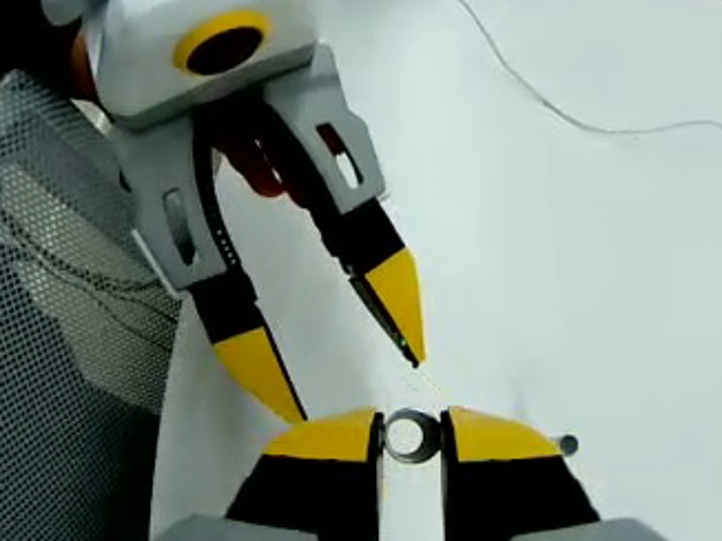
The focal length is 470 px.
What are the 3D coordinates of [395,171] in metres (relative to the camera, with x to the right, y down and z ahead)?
(0.024, -0.070, 0.328)

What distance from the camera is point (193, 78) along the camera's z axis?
0.124 m

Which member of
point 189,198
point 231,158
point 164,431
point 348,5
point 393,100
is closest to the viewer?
point 189,198

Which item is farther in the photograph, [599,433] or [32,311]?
[599,433]

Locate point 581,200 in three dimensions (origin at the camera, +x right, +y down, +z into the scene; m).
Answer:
(0.168, -0.050, 0.326)

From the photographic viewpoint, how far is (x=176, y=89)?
0.127 meters

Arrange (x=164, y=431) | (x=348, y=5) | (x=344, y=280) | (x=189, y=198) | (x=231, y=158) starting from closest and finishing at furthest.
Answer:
(x=189, y=198) < (x=231, y=158) < (x=164, y=431) < (x=344, y=280) < (x=348, y=5)

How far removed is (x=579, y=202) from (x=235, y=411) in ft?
0.921

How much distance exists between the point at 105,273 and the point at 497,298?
0.247 meters

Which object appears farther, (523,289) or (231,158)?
(523,289)

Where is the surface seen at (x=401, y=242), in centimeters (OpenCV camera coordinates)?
(1.5, -1.0, 17.7)

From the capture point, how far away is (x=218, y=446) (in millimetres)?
252

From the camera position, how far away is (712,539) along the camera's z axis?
22.4cm

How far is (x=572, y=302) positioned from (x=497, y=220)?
79 millimetres

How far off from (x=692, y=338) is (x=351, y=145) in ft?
0.960

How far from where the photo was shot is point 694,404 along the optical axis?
266 mm

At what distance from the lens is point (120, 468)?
25.9cm

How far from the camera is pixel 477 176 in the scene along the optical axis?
331mm

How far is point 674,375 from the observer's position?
274 millimetres

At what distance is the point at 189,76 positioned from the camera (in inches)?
4.75

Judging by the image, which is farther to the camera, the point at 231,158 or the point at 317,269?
the point at 317,269

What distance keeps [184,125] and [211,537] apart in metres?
0.135

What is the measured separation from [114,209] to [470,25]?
359mm
